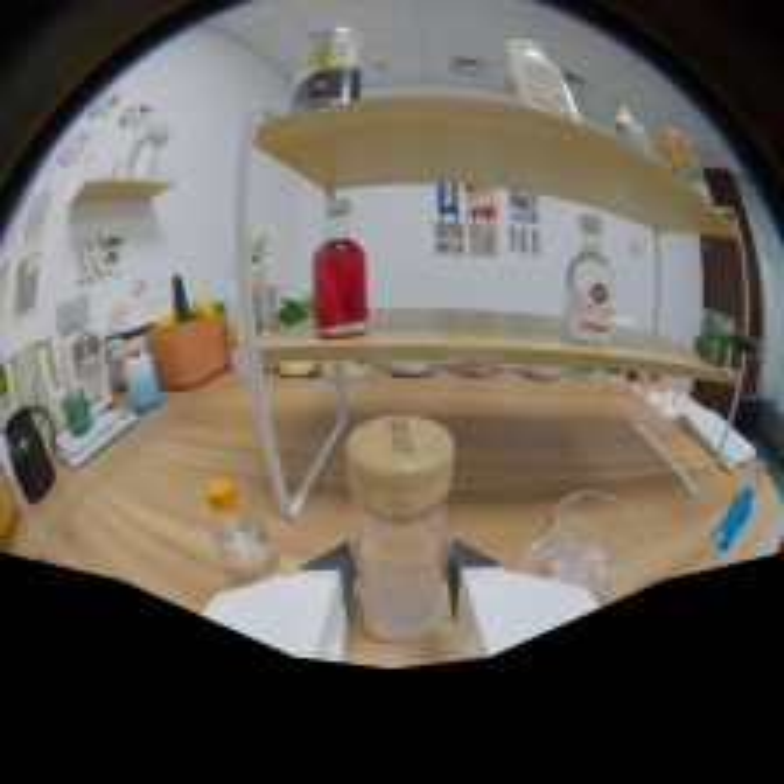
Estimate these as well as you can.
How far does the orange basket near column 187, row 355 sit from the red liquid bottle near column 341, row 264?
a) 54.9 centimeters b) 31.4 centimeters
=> a) 54.9 centimeters
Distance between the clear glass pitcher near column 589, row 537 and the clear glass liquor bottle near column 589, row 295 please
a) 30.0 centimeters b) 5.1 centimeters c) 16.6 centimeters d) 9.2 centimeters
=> c) 16.6 centimeters
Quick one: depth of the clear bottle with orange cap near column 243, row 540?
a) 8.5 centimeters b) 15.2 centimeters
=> b) 15.2 centimeters
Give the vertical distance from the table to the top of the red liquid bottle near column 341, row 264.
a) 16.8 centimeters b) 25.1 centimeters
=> b) 25.1 centimeters
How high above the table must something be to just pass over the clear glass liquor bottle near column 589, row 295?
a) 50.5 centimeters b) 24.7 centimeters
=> b) 24.7 centimeters
